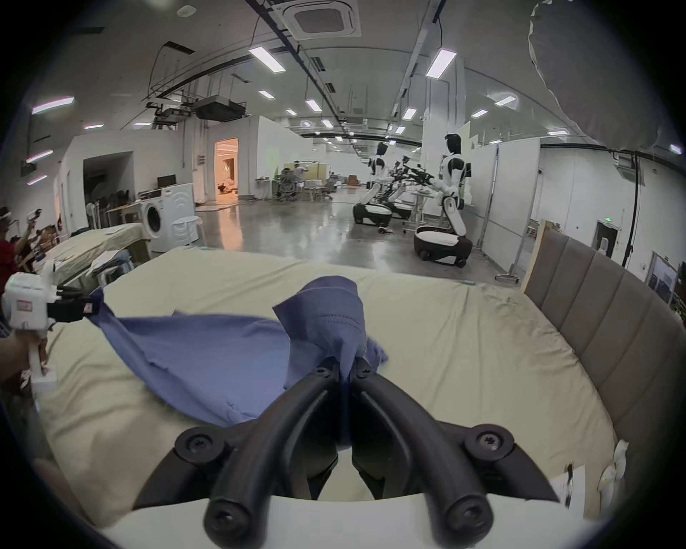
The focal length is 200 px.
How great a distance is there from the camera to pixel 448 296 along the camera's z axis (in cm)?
70.3

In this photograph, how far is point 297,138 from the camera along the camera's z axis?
6.795 meters

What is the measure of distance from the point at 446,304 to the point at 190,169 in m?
8.393

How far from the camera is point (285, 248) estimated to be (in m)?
2.603

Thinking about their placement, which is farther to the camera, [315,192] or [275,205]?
[315,192]

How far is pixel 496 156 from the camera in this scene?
83.90 inches

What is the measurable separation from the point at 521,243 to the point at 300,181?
21.065ft

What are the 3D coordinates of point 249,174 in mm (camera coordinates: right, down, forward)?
(-3302, -3560, 6205)

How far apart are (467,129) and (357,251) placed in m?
2.736

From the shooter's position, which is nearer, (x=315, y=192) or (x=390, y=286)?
(x=390, y=286)

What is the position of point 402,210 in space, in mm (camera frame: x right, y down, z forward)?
(1409, -1510, 4525)

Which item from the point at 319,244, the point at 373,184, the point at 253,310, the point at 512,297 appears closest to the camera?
the point at 253,310

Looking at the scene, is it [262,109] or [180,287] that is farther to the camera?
[262,109]

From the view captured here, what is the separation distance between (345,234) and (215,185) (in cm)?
643.3

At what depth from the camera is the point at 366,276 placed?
804 mm

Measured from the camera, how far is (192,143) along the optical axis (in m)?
4.904

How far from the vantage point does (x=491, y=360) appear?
1.332 feet

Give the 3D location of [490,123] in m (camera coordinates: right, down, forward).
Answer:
(6.005, -6.181, 5.275)

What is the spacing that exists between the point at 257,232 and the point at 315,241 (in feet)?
3.620

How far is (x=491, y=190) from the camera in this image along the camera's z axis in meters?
2.402

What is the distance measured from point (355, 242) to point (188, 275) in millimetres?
2434

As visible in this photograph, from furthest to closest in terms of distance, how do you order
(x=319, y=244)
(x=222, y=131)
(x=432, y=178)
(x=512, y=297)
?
(x=222, y=131) → (x=319, y=244) → (x=432, y=178) → (x=512, y=297)

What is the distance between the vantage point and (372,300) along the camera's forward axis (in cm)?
65.4
